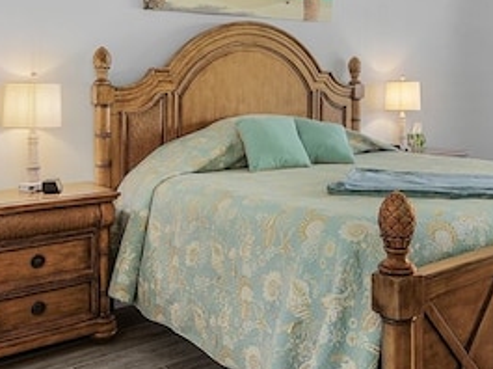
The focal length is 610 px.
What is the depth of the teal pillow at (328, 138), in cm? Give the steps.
Opposite edges: (294, 120), (354, 162)
True size ≈ 46.1 cm
Apparent size = √((354 - 294)² + (162 - 120)²) = 73 px
Depth = focal length × true size / apparent size = 610 × 46.1 / 73 = 385.2 cm
